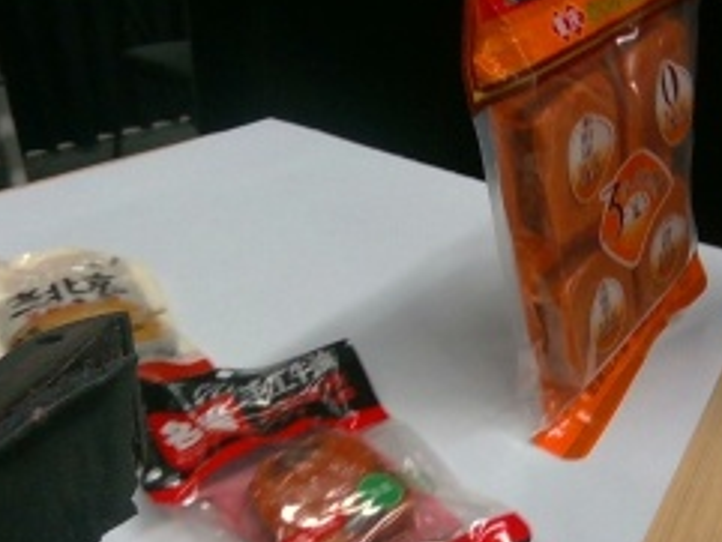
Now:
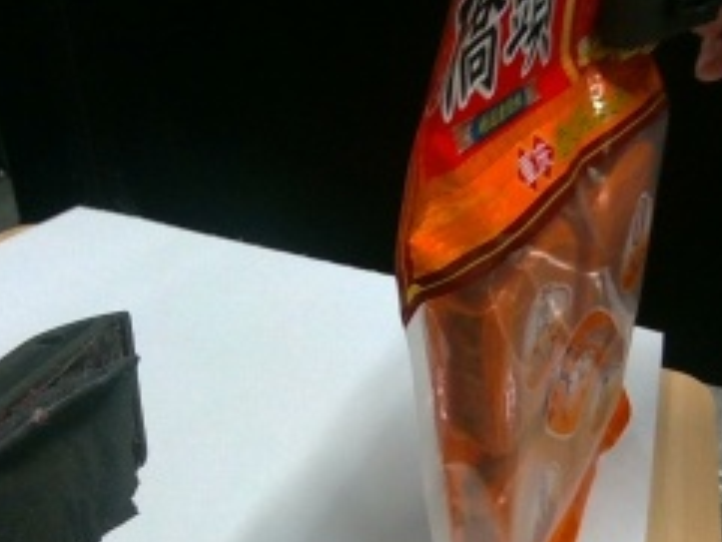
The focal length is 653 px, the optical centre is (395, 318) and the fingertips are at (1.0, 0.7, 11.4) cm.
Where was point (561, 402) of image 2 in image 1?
[617, 228]
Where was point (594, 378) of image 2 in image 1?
[652, 222]
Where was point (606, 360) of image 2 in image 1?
[664, 211]
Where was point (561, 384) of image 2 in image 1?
[614, 212]
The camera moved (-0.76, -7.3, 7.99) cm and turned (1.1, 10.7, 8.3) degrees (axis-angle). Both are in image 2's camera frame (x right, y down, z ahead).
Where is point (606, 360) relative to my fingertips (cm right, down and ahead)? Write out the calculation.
In image 1: (664, 211)
Lens distortion: small
With the camera's turn undone = (664, 211) rotated by (-1.1, -10.7, -8.3) degrees = (514, 202)
Disparity in y = 202 − 360 = -158 px
Pixels from centre = 202 − 318 = -116 px
Depth = (focal length × move down − pixels from centre × move ahead) / disparity = (653 × (-7.3) − (-116) × 7.99) / (-158) = (-4766.9 − (-926.84)) / (-158) = -3840.06 / (-158) = 24.3 cm
Right of the camera = (x − centre x) × depth / focal length = (606 − 395) × 24.3 / 653 = 7.9 cm
Down from the camera = (y − centre y) × depth / focal length = (360 − 318) × 24.3 / 653 = 1.6 cm
From the fingertips = (right, down, depth) − fingertips = (7.9, 1.6, 24.3) − (1.0, 0.7, 11.4) = (6.9, 0.9, 12.9) cm
Between the fingers? no
